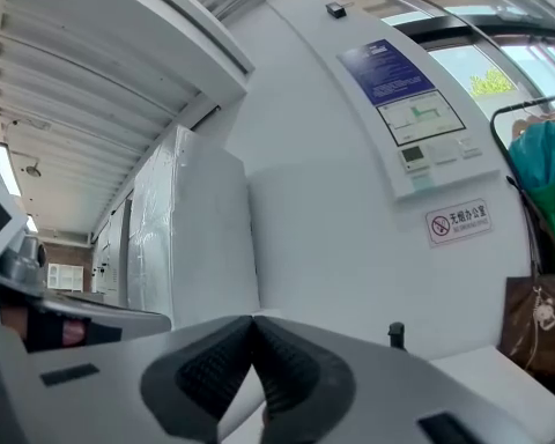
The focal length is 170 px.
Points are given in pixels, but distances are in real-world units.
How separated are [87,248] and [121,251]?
5.296 meters

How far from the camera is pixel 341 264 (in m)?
0.602

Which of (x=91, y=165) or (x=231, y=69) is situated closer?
(x=231, y=69)

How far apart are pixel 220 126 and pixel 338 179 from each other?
0.947 m

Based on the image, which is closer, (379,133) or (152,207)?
(152,207)

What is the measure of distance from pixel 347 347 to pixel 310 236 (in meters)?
0.619

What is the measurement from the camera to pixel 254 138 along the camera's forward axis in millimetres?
938

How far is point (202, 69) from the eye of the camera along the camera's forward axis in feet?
2.794

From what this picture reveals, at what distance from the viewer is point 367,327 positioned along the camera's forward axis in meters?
0.509

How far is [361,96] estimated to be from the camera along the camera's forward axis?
2.149 ft

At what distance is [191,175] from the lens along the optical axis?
0.507m

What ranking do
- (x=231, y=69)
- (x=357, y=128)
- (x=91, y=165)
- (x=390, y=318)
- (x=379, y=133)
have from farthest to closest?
(x=91, y=165)
(x=231, y=69)
(x=357, y=128)
(x=379, y=133)
(x=390, y=318)

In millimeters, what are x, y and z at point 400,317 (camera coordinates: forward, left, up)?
(473, -407, -298)

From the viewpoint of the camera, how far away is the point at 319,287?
0.615 metres

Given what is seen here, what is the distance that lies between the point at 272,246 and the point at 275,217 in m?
0.127

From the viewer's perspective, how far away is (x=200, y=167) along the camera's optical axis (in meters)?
0.552

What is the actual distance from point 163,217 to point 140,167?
70.97 inches

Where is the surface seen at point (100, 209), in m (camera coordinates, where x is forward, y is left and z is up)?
(2.381, 3.423, 0.286)

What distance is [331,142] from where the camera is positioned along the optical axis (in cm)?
71.8

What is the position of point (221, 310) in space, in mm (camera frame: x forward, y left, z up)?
(463, 161, -264)

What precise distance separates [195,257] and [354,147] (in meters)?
0.706

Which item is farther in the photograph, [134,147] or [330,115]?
[134,147]

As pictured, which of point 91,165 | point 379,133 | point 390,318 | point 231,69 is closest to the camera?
point 390,318
